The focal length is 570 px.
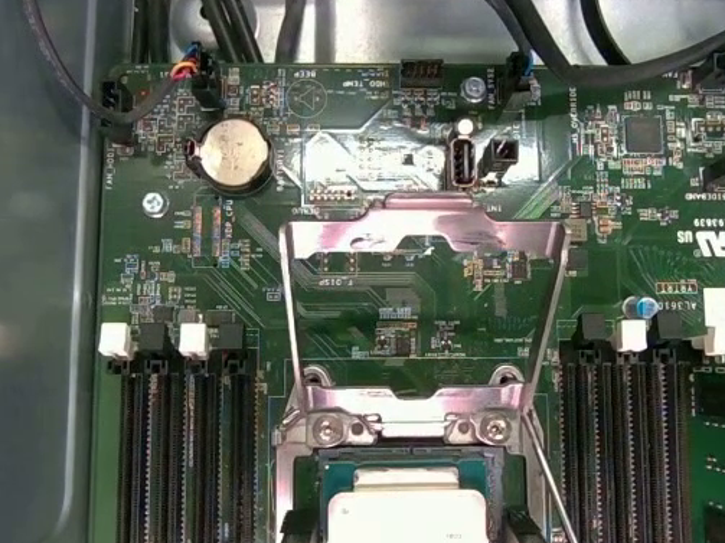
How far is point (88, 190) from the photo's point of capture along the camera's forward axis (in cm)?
16.7

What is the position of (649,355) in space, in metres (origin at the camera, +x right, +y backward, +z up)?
(0.080, -0.155, -0.023)

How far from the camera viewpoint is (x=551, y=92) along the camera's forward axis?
175 mm

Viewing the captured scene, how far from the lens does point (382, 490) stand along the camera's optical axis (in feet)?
0.491

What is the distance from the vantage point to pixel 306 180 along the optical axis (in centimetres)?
17.2

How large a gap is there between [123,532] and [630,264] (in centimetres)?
16.4

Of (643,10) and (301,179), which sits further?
(643,10)

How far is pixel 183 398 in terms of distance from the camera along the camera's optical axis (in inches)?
6.26

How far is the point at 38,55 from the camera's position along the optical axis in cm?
14.5

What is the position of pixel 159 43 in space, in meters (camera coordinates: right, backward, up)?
(-0.067, -0.193, 0.075)

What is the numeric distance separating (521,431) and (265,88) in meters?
0.126

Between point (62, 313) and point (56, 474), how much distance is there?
0.138 ft

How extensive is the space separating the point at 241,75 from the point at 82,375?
0.099 meters

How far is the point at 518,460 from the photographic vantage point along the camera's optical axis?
0.516ft

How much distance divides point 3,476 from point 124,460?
0.113ft

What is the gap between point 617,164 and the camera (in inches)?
6.77

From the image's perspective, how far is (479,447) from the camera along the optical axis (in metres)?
0.156

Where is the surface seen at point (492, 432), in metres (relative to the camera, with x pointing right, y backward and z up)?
(0.036, -0.155, -0.045)

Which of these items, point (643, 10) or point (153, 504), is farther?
point (643, 10)

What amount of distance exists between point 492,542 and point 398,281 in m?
0.076
